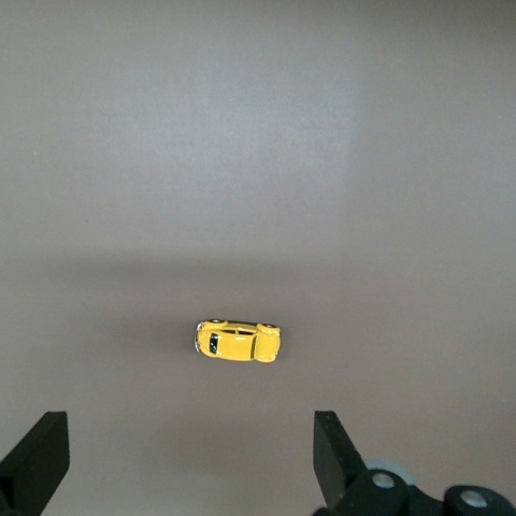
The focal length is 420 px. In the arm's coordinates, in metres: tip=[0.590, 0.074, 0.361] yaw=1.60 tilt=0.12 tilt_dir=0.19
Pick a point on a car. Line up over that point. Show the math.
Car: pixel (237, 341)
Spot straight below the gripper: (204, 253)
Error right in the image ≈ 0.037 m
Error up in the image ≈ -0.103 m
Image right, in the arm's axes = (cos(yaw), sin(yaw)) = (cos(1.60), sin(1.60)) = (-0.029, 1.000)
Image up, in the arm's axes = (-sin(yaw), cos(yaw)) = (-1.000, -0.029)
Move = error right · image right + error up · image up = 0.037 · (-0.029, 1.000) + (-0.103) · (-1.000, -0.029) = (0.102, 0.040) m
New position = tip + move = (0.590, 0.074) + (0.102, 0.040) = (0.692, 0.114) m
Length of the move = √(0.102² + 0.040²) = 0.110 m
Lined up before the move (within 0.02 m)? 0.110 ≥ 0.02, so no
